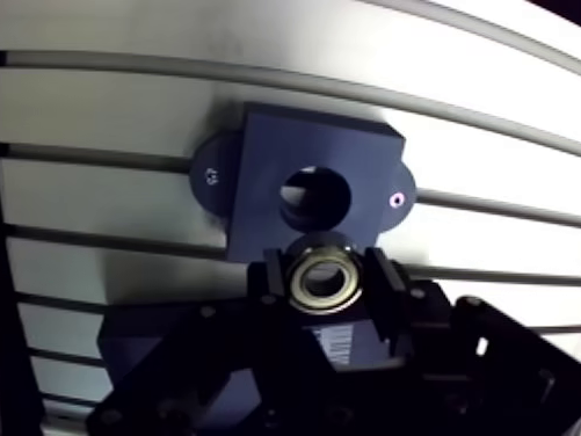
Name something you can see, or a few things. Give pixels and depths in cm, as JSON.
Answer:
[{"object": "bearing", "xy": [327, 281], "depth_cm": 18.2}, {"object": "tabletop", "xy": [104, 129], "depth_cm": 20.4}, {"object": "housing", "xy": [261, 174], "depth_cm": 20.0}]

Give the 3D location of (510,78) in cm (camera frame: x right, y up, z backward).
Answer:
(12.5, 7.7, -21.9)

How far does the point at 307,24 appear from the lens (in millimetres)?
195

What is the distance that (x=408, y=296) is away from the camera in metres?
0.138

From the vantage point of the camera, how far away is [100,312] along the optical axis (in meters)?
0.257

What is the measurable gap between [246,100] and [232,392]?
0.644 ft

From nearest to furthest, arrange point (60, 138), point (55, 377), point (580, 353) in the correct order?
point (60, 138)
point (55, 377)
point (580, 353)

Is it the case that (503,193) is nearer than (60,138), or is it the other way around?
(60,138)

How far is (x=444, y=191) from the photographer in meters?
0.247

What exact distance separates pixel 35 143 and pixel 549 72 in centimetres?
28.9

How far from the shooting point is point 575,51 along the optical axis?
0.708 feet

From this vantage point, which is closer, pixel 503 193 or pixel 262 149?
pixel 262 149

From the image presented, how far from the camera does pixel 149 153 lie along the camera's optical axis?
21.3 cm

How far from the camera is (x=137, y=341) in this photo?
23.0 centimetres

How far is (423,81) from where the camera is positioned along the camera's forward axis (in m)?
0.215

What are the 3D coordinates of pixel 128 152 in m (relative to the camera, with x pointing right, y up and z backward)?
(-0.081, 0.033, -0.211)

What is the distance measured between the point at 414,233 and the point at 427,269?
0.105ft
